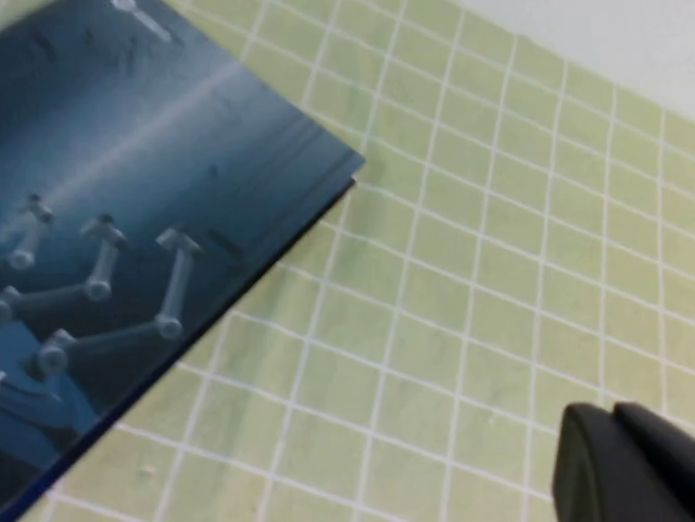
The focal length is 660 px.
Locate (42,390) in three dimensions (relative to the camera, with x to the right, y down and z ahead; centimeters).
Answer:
(-14.9, 5.7, 32.7)

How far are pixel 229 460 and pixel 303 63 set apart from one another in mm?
275

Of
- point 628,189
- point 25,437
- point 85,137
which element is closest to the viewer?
point 25,437

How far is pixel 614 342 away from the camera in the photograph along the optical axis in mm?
454

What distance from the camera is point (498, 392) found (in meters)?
0.410

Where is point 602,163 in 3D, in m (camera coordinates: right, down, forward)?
(0.201, -0.088, 0.521)

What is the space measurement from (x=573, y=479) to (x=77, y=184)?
336 mm

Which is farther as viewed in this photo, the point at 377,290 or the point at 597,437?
the point at 377,290

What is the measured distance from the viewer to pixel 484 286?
0.439 metres

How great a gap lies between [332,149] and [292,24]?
104 mm

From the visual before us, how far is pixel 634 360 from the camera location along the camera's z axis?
1.487 feet

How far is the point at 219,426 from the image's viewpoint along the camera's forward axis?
1.147ft

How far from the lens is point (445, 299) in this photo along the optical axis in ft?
1.398

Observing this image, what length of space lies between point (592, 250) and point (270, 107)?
0.251m

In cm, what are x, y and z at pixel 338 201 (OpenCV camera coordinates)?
(-0.5, -4.8, 43.0)

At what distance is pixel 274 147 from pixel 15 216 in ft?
0.517

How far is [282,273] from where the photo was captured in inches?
15.63

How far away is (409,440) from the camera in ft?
1.245

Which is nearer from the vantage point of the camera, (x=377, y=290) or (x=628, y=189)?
(x=377, y=290)

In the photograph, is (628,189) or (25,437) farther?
(628,189)

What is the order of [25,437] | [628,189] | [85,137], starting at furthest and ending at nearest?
1. [628,189]
2. [85,137]
3. [25,437]

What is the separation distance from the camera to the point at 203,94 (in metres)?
0.425

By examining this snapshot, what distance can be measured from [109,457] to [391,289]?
0.619 ft
